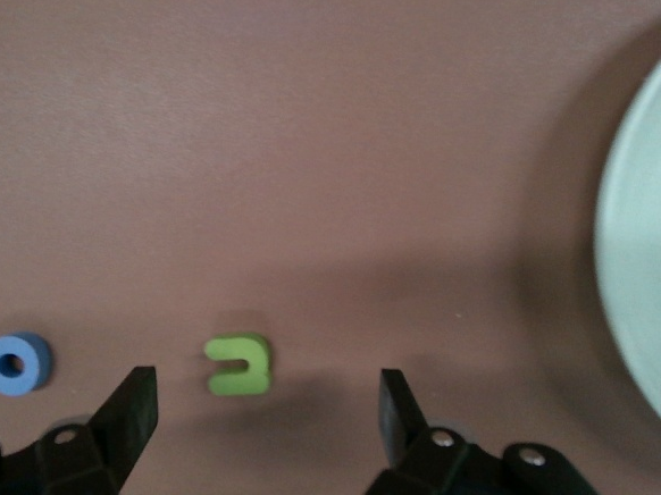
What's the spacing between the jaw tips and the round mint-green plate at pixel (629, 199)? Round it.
Approximately 6 in.
